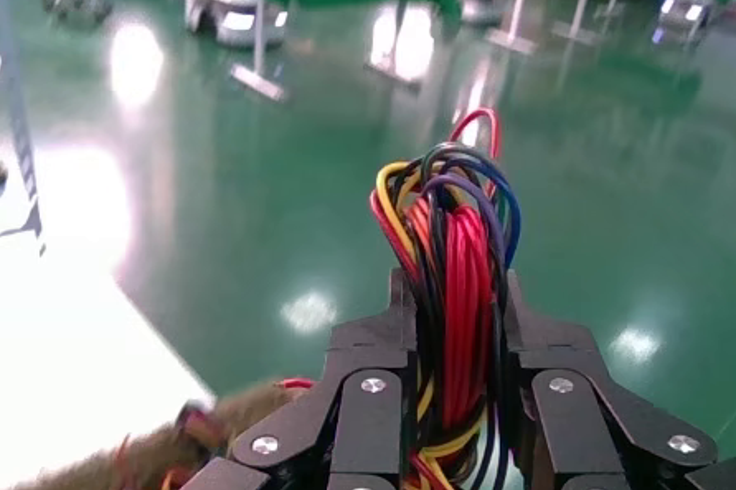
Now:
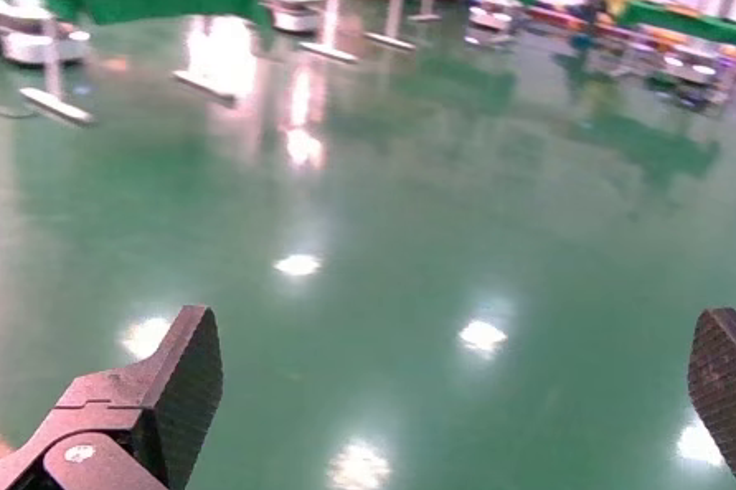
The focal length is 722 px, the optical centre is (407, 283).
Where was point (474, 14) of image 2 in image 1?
[663, 9]
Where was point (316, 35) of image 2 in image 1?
[499, 27]
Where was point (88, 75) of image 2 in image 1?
[285, 58]
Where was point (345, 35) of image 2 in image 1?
[528, 28]
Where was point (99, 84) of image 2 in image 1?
[294, 67]
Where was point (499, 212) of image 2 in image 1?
[678, 219]
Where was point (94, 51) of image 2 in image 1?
[291, 35]
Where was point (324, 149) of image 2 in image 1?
[496, 140]
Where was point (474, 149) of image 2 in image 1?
[655, 151]
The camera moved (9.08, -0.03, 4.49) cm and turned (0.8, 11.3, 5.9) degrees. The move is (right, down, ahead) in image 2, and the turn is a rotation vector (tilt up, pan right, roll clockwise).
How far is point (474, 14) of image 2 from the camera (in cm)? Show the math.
Same point in image 1: (663, 9)
Lens distortion: small
With the camera's turn undone = (663, 9) rotated by (-0.8, -11.3, -5.9) degrees = (484, 16)
Disparity in x = 484 - 474 = 10 px
Pixels from centre = 484 - 407 = 77 px
Depth = (focal length * move right - pixels from centre * move ahead) / disparity = (722 * 9.08 - 77 * 4.49) / 10 = (6555.76 - 345.73) / 10 = 6210.03 / 10 = 621.0 cm
